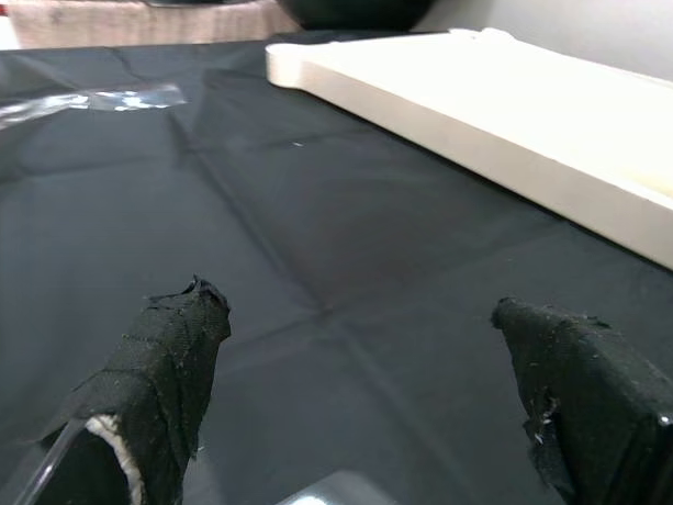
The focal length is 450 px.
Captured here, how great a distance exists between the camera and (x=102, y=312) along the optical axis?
0.699 ft

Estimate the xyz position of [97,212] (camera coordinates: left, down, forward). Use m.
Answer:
(0.150, -0.025, 0.279)

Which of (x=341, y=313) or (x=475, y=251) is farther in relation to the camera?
(x=475, y=251)

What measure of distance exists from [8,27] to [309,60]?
2.094ft

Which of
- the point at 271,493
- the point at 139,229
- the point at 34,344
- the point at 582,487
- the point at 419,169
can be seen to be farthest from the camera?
the point at 419,169

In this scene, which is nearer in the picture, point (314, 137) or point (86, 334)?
point (86, 334)

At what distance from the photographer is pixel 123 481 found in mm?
62

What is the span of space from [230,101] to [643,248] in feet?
1.216

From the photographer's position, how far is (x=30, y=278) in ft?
0.739

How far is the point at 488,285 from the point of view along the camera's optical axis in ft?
0.856

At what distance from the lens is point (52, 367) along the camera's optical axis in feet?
0.609

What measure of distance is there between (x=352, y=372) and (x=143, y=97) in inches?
13.78

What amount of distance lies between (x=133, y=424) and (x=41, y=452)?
1.2 cm

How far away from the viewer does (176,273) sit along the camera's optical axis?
0.240m

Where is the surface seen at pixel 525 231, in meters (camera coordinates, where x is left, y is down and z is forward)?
(-0.134, -0.015, 0.317)

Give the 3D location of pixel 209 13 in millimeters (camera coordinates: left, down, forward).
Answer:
(256, -480, 894)

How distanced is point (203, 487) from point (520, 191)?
309 millimetres

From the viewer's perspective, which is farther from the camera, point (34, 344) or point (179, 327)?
point (34, 344)

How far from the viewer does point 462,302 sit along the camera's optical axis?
0.810ft

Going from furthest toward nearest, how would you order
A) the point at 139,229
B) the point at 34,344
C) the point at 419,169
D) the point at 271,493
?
the point at 419,169 → the point at 139,229 → the point at 34,344 → the point at 271,493

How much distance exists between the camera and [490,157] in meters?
0.367

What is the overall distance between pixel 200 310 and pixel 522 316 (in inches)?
2.66

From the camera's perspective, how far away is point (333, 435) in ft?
0.576
